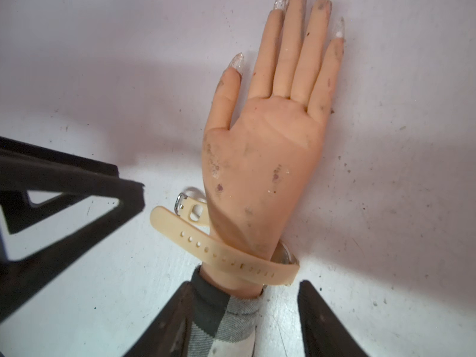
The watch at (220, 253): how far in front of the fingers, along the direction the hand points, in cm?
2 centimeters from the fingertips.
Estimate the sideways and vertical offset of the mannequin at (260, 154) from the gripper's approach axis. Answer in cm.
It's 1 centimeter to the right and 4 centimeters up.
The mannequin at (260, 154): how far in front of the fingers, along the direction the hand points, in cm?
6 centimeters from the fingertips.
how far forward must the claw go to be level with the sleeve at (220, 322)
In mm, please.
Roughly 12 millimeters.
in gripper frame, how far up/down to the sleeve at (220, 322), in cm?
The up/down move of the end effector in its own frame that lines it up with the sleeve at (220, 322) is 4 centimeters down.
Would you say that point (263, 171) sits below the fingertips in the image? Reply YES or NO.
NO.
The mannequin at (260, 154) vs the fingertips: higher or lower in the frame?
In the frame, the mannequin at (260, 154) appears higher than the fingertips.
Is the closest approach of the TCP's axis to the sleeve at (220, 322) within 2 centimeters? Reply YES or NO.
NO.
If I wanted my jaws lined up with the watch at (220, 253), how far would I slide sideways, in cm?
It comes to 2 centimeters to the left.
